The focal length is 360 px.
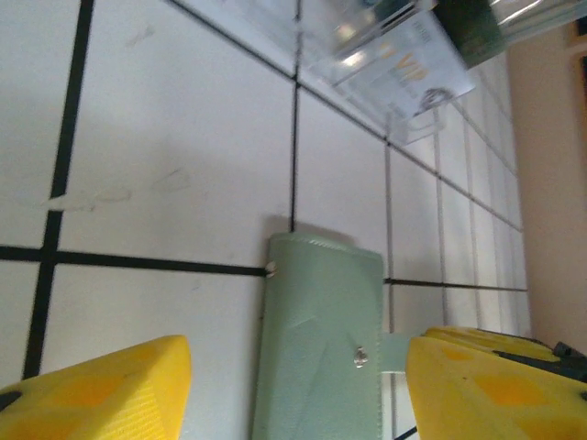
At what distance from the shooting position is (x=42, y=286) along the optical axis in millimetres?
97

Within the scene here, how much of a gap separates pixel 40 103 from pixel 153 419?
8.9cm

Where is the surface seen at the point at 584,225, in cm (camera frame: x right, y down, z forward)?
(49.2, 0.6, 60.3)

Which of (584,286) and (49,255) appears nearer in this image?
(49,255)

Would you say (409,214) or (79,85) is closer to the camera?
(79,85)

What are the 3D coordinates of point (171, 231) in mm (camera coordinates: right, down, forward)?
(-42, 3, 127)

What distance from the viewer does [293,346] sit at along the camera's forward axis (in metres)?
0.149

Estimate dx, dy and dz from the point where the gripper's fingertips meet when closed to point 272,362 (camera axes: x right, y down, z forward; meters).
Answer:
(-0.009, 0.020, 0.047)

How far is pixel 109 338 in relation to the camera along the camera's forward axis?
10.8 cm

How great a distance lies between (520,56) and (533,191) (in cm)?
27.7

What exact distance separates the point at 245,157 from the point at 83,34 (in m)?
0.071

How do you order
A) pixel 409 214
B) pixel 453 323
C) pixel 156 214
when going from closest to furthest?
1. pixel 156 214
2. pixel 409 214
3. pixel 453 323

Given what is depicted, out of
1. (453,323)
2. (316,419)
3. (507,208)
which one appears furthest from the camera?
(507,208)

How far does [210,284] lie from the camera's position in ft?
0.449

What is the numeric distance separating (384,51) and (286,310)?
6.13 inches

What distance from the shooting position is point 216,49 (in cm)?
15.1

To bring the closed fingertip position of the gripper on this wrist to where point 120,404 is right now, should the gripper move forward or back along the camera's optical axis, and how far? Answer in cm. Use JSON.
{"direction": "back", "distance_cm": 3.3}

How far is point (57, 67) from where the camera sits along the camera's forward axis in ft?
0.345

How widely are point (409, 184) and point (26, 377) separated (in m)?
0.259

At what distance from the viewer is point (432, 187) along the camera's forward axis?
12.62 inches

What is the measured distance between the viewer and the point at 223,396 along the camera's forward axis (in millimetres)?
136

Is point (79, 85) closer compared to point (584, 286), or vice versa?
point (79, 85)

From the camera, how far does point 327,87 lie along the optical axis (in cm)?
21.1

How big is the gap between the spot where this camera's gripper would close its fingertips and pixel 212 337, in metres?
0.052

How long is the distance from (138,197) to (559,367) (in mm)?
197

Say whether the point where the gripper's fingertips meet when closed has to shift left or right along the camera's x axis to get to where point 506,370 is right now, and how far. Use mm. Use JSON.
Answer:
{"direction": "right", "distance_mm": 42}

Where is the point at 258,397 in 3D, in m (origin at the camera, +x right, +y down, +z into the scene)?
(-0.013, 0.069, 0.142)
